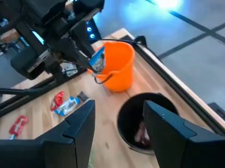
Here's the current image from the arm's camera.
As far as I can tell, the surface at (106,9) is 123.2 inches from the camera.
The distance between the lens and the black bucket at (130,117) is 16.8 inches.
The Euclidean distance from the surface at (84,27) to the black bucket at (130,117) measures 10.9 inches.
The depth of the surface at (21,118) is 25.2 inches.
